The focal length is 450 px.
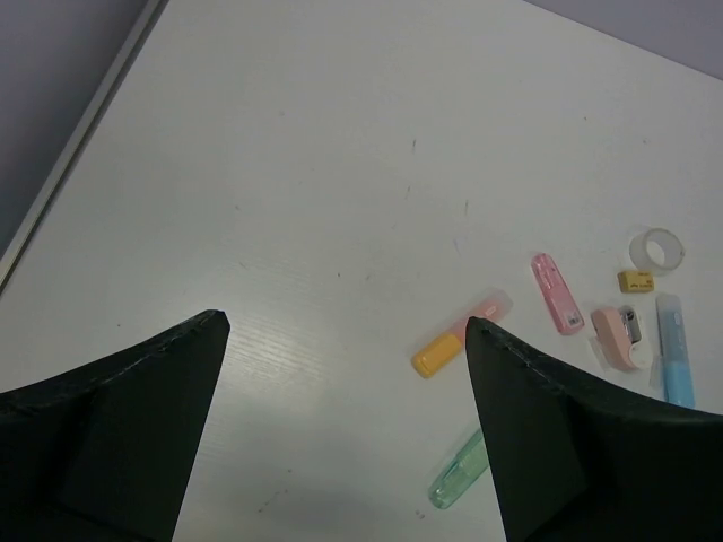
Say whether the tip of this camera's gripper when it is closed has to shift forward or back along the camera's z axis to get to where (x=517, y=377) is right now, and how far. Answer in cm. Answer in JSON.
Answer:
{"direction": "back", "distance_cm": 5.0}

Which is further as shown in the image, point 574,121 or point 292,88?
point 574,121

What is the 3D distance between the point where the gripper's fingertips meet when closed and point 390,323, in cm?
27.0

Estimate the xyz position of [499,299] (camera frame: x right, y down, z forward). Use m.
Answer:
(0.136, 0.024, 0.437)

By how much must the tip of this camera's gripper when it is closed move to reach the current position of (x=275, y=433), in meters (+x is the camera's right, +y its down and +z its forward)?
(-0.067, 0.116, 0.223)

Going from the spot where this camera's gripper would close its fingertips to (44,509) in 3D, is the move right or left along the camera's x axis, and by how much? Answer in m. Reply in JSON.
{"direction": "left", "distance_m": 0.044}

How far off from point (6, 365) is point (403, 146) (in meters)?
0.407

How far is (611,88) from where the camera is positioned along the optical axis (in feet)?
1.796

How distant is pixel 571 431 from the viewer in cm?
7.4

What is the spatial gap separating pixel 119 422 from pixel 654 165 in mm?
616

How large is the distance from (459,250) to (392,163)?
114 mm

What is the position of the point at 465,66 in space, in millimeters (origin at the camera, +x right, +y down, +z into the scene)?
(122, -244, 515)

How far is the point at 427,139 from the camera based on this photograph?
0.478 m

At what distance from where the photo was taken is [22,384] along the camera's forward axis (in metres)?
0.348

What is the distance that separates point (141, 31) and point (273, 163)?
8.12 inches

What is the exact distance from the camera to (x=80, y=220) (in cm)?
39.0

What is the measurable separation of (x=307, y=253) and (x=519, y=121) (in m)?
0.293

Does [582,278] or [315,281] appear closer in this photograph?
[315,281]

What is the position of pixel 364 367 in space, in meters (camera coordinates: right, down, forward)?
(0.003, 0.083, 0.400)

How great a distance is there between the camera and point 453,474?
379 mm

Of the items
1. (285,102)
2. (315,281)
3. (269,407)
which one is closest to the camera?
(269,407)

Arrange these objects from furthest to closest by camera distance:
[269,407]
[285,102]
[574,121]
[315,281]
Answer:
[574,121] → [285,102] → [315,281] → [269,407]

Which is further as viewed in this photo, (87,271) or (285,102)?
(285,102)

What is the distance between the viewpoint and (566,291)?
0.445 metres

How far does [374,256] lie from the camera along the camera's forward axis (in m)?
0.430

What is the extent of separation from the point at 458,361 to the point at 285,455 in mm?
176

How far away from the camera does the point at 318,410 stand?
38.3 centimetres
